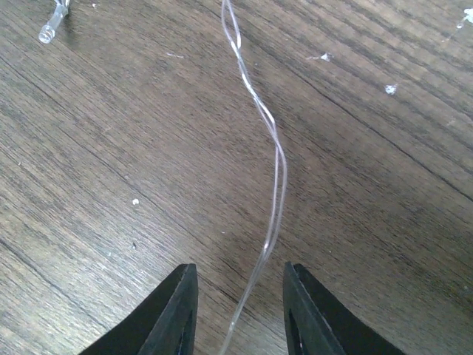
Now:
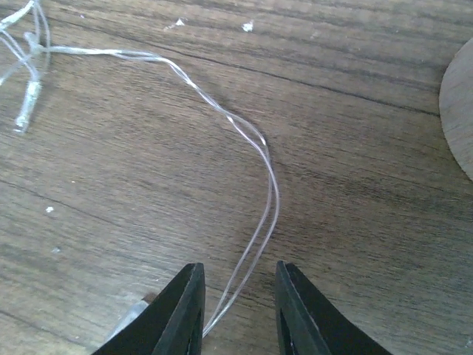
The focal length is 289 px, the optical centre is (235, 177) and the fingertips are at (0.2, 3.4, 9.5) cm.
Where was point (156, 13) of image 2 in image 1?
[304, 37]
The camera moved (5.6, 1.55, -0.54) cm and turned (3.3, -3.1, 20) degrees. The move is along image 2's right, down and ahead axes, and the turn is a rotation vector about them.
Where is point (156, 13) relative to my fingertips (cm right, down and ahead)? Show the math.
In image 1: (304, 37)
Lens distortion: small
Corrected for the turn = (304, 37) rotated by (-3.3, 3.1, -20) degrees = (270, 38)
Shift in x = 270 - 156 = 114 px
Pixels from centre = 270 - 235 = 35 px
Depth = (focal length × move right - pixels from centre × move ahead) / shift = (289 × 5.6 - 35 × (-0.54)) / 114 = (1618.4 - (-18.9)) / 114 = 1637.3 / 114 = 14.4 cm
Right of the camera = (x - centre x) × depth / focal length = (156 - 235) × 14.4 / 289 = -3.9 cm
Down from the camera = (y - centre y) × depth / focal length = (13 - 177) × 14.4 / 289 = -8.2 cm
Offset = (right, down, depth) - fingertips = (-3.9, -8.2, 14.4) - (0.2, 3.4, 9.5) = (-4.1, -11.6, 4.9) cm
Between the fingers? no
